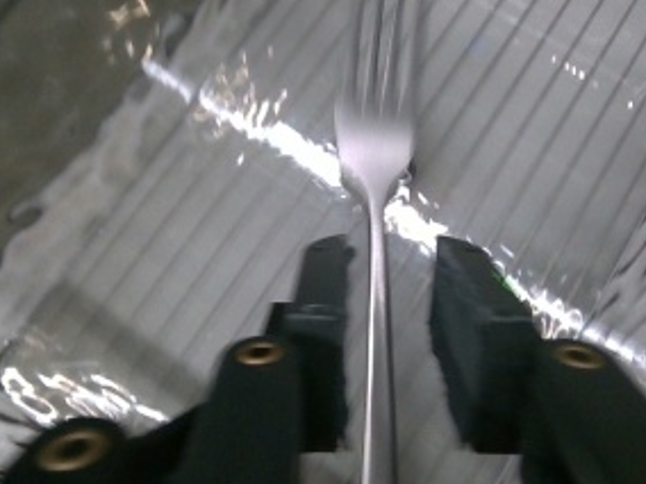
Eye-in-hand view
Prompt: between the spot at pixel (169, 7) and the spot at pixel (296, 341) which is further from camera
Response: The farther one is the spot at pixel (169, 7).

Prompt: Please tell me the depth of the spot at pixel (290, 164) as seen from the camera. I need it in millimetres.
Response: Depth: 167 millimeters.

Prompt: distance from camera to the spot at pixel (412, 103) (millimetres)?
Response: Estimated at 167 millimeters.

